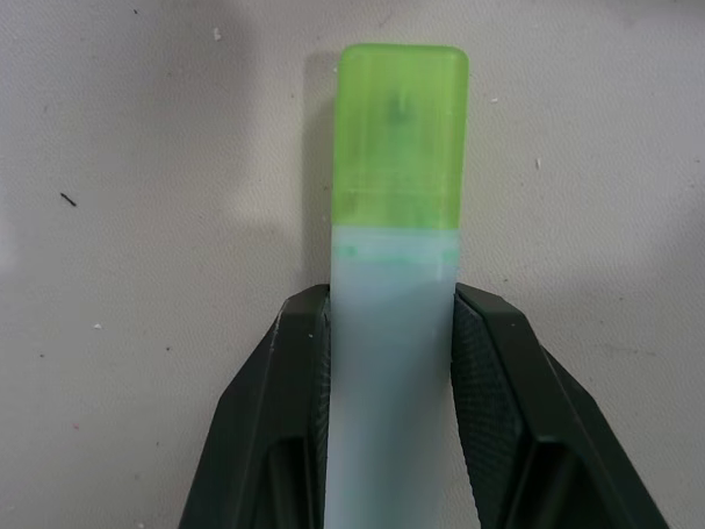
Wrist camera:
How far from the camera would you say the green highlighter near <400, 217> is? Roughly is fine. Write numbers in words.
nine centimetres
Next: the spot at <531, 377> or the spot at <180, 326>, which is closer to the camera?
the spot at <531, 377>
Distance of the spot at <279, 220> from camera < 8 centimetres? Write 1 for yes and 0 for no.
0
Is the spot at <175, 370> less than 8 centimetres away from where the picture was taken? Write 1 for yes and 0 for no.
0
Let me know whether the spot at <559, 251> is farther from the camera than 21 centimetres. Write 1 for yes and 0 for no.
0
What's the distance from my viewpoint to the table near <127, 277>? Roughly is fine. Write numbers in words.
ten centimetres
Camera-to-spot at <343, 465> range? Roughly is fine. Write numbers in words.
nine centimetres
